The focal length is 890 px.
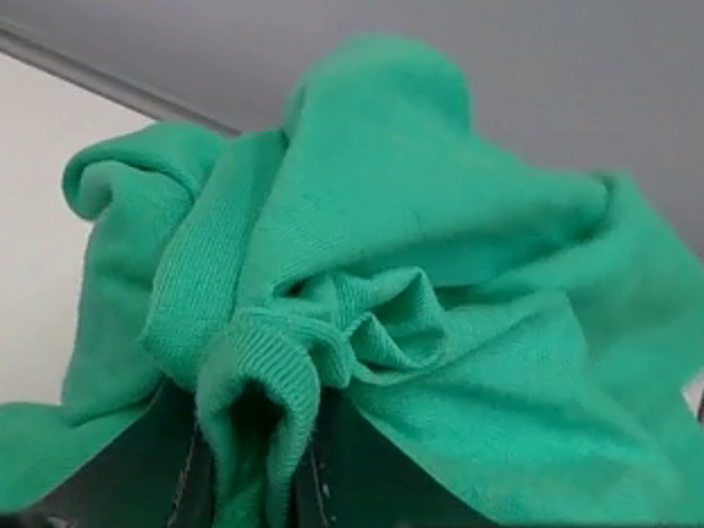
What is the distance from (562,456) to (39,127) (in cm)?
60.1

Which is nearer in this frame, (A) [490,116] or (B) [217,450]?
(B) [217,450]

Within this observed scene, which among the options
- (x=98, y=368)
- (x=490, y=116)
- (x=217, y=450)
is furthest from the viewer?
(x=490, y=116)

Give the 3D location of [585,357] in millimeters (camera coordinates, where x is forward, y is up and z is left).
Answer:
(163, -17, -42)

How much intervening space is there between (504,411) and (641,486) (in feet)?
0.093

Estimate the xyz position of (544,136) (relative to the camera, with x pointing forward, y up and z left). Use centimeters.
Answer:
(61.5, 8.7, -13.0)

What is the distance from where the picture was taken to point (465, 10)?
56.0 centimetres

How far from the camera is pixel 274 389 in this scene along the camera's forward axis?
100 millimetres

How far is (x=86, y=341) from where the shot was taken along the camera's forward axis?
14.0 cm

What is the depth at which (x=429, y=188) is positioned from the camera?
0.484 feet

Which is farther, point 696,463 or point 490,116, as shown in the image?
point 490,116

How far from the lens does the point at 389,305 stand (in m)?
0.144

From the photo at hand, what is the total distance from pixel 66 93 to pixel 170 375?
629mm

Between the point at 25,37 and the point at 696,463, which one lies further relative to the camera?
the point at 25,37

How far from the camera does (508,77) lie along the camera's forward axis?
588 millimetres

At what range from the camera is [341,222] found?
13.3 centimetres

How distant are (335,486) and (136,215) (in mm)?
69

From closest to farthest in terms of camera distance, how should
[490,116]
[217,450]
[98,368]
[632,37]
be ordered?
[217,450] < [98,368] < [632,37] < [490,116]

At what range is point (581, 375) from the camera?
160 mm

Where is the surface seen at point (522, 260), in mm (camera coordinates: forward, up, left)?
(164, 1, -30)

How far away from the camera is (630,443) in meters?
0.162

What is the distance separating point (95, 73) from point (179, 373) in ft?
2.234

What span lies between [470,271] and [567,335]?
22 millimetres
